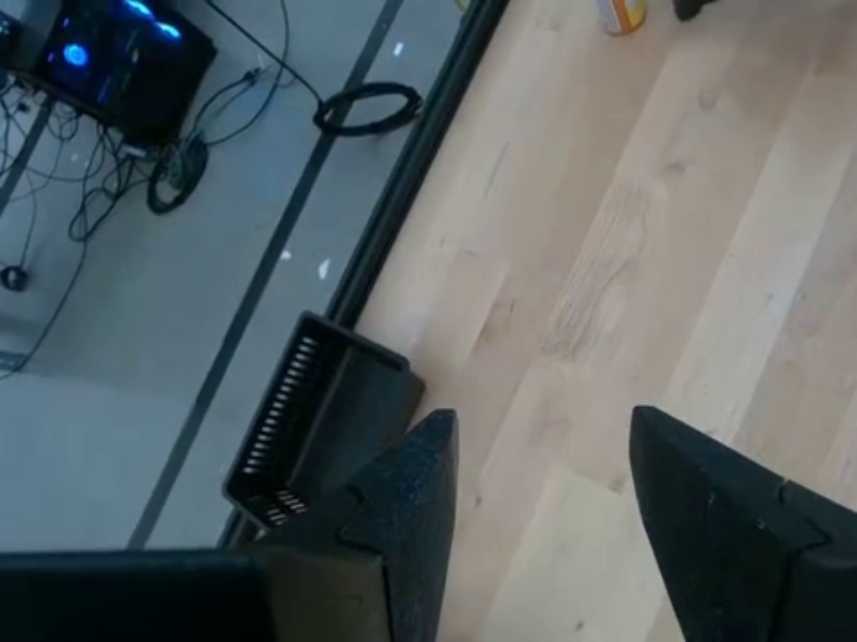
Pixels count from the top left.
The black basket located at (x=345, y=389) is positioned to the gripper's left.
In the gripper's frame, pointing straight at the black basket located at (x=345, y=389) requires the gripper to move down.
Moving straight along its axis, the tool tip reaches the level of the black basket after 325 millimeters.
